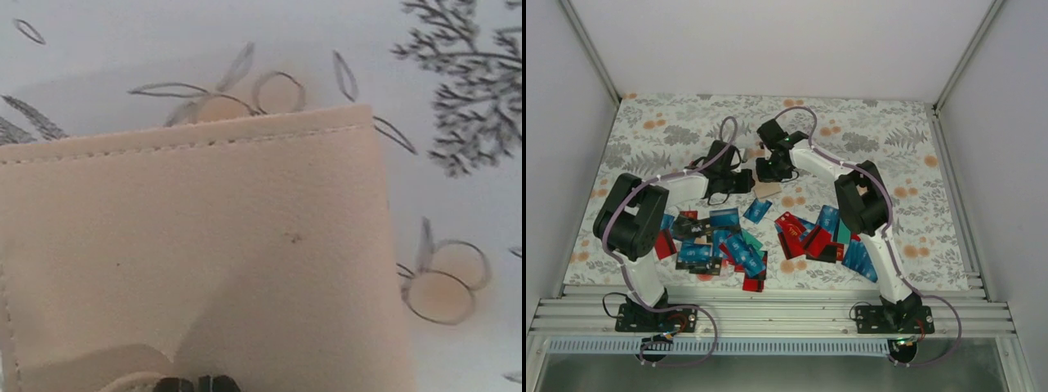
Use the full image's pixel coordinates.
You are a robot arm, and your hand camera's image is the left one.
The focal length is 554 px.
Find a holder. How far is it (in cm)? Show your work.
Location: (185, 231)
Edge pixels: (0, 343), (401, 308)
Size in pixels = √((401 - 0)² + (343 - 308)²) = 403 px
Actual size ≈ 7.2 cm
Depth = focal length · actual size / size in pixels = 554 · 7.2 / 403 = 9.9 cm
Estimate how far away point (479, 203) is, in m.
0.089
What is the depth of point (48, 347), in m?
0.102
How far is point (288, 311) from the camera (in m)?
0.090
